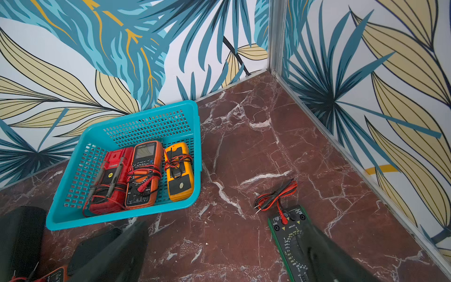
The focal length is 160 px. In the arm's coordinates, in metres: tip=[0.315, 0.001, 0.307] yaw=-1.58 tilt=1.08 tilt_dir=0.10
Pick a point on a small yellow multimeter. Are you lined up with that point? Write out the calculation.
Small yellow multimeter: at (177, 158)
Where the gripper would land, going straight down: (251, 249)
Error right in the picture ~ -0.174 m
Error up in the picture ~ 0.191 m
Picture right, in the arm's axes = (cos(yaw), sin(yaw)) = (cos(-1.58), sin(-1.58)) = (-0.009, -1.000)
Picture up, in the arm's axes = (-sin(yaw), cos(yaw)) = (1.000, -0.009)
Move = error right * picture right + error up * picture up = -0.174 * (-0.009, -1.000) + 0.191 * (1.000, -0.009) = (0.193, 0.172) m
Target = tip + move = (0.315, 0.001) + (0.193, 0.172) = (0.508, 0.173) m
Length of the move = sqrt(0.193**2 + 0.172**2) = 0.259 m
Lined up (within 0.02 m)? 0.259 >= 0.02, so no
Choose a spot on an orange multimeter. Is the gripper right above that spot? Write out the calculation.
Orange multimeter: at (144, 173)
Where the gripper would land, going straight down: (251, 249)
Error right in the picture ~ -0.256 m
Error up in the picture ~ 0.154 m
Picture right, in the arm's axes = (cos(yaw), sin(yaw)) = (cos(-1.58), sin(-1.58)) = (-0.009, -1.000)
Picture up, in the arm's axes = (-sin(yaw), cos(yaw)) = (1.000, -0.009)
Move = error right * picture right + error up * picture up = -0.256 * (-0.009, -1.000) + 0.154 * (1.000, -0.009) = (0.156, 0.255) m
Target = tip + move = (0.315, 0.001) + (0.156, 0.255) = (0.471, 0.256) m
Length of the move = sqrt(0.156**2 + 0.255**2) = 0.299 m
Lined up (within 0.02 m)? 0.299 >= 0.02, so no
